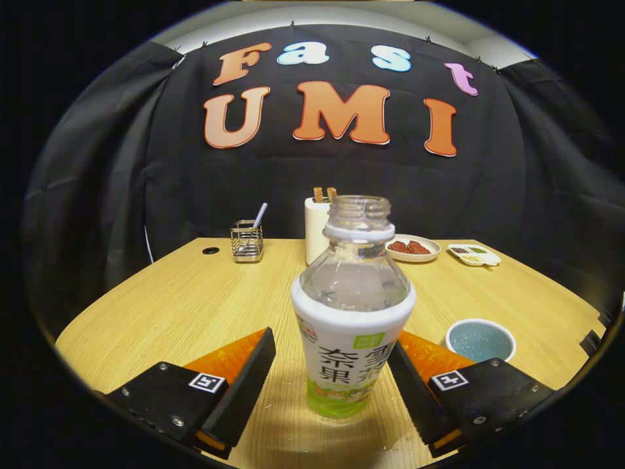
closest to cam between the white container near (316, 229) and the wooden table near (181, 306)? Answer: the wooden table
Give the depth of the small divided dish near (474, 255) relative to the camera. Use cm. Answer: roughly 49.0 cm
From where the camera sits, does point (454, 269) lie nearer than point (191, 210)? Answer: yes
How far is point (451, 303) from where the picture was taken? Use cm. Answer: roughly 29.4 cm
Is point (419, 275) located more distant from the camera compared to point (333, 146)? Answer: no
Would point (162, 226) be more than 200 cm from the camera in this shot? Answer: no
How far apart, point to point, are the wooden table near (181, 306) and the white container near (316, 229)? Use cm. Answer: roughly 31.2 cm
